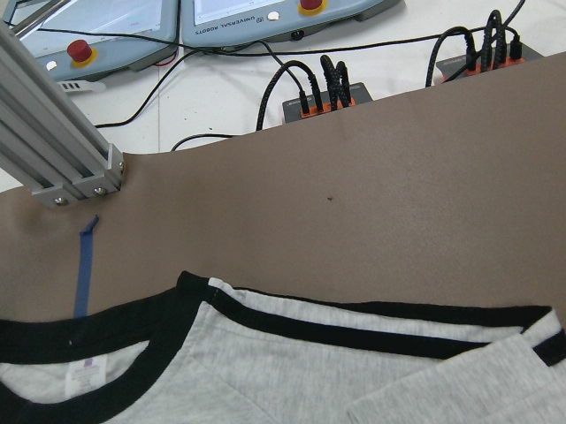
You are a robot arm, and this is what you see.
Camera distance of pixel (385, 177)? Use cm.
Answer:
Looks like 29.1 centimetres.
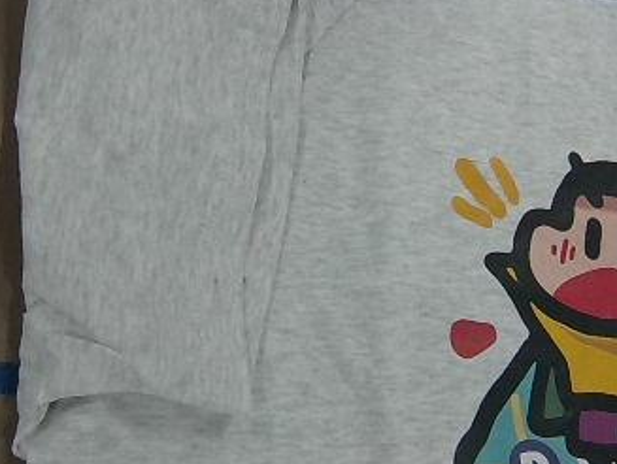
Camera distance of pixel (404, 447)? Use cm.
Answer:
Looks like 34.6 centimetres.
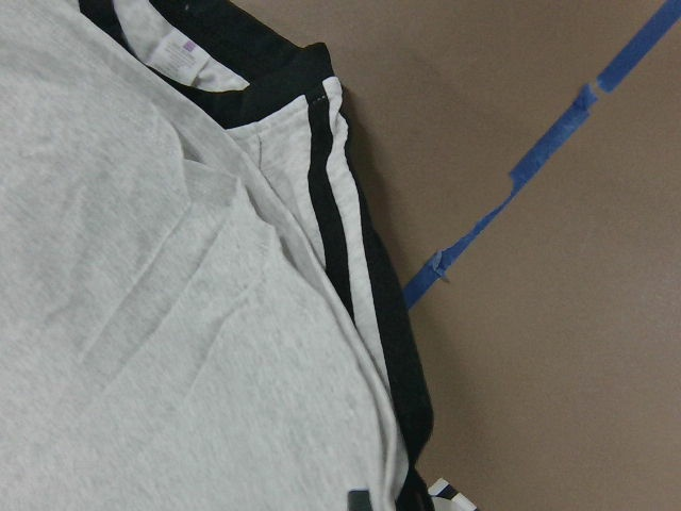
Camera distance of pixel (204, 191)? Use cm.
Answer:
Looks like 25.8 centimetres.
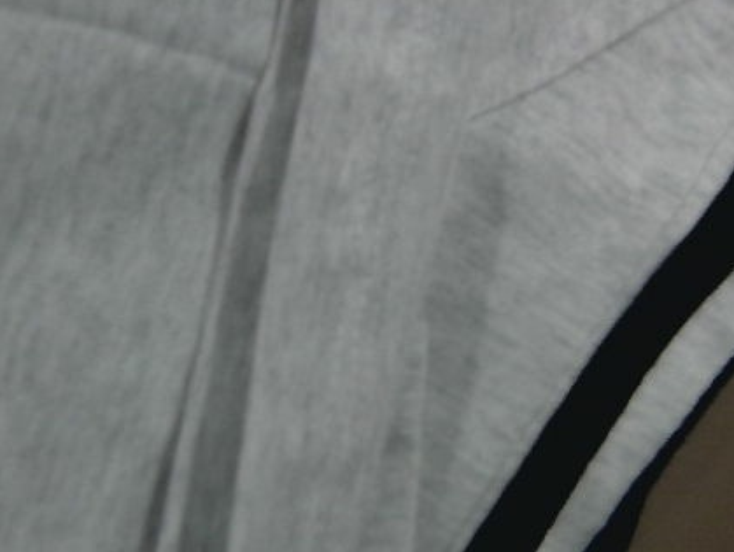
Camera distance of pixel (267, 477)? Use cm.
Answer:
Looks like 14.3 centimetres.
